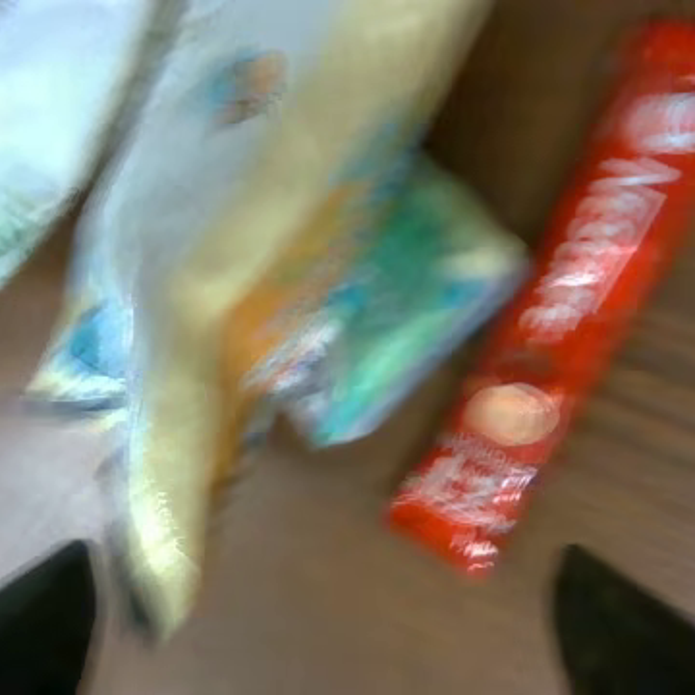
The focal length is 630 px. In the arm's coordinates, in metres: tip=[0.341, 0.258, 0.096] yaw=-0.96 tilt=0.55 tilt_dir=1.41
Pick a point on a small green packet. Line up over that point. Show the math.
Small green packet: at (390, 290)
Going straight down, the gripper lands at: (464, 443)
Gap right in the picture ~ -0.015 m
Gap up in the picture ~ 0.045 m
Picture right, in the arm's axes = (cos(yaw), sin(yaw)) = (cos(-0.96), sin(-0.96)) = (0.574, -0.819)
Picture up, in the arm's axes = (-sin(yaw), cos(yaw)) = (0.819, 0.574)
Move = gap right * picture right + gap up * picture up = -0.015 * (0.574, -0.819) + 0.045 * (0.819, 0.574) = (0.028, 0.038) m
New position = tip + move = (0.341, 0.258) + (0.028, 0.038) = (0.369, 0.296) m
Length of the move = sqrt(0.028**2 + 0.038**2) = 0.047 m
Lined up to begin with (within 0.02 m)? 0.047 >= 0.02, so no
